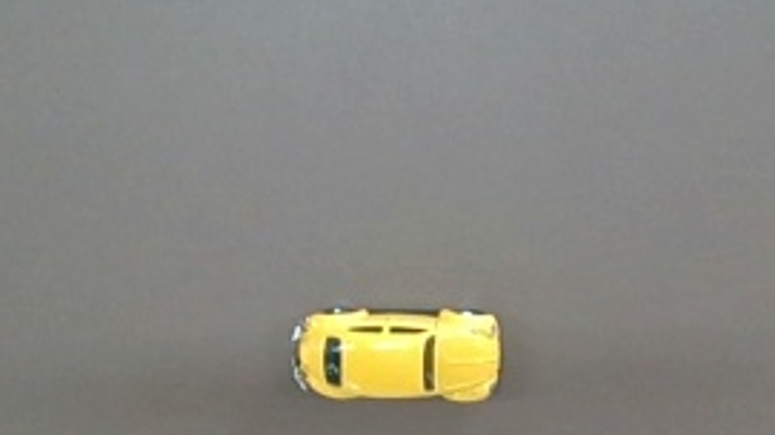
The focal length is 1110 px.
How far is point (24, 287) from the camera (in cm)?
59.3
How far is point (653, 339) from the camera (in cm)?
60.1
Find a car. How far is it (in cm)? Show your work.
Pixel: (398, 356)
Edges: (295, 356), (501, 356)
Apparent size = 501 - 295 = 206 px
Physical size ≈ 10.7 cm
Distance = focal length · physical size / apparent size = 1110 · 10.7 / 206 = 57.7 cm
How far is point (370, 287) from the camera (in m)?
0.595
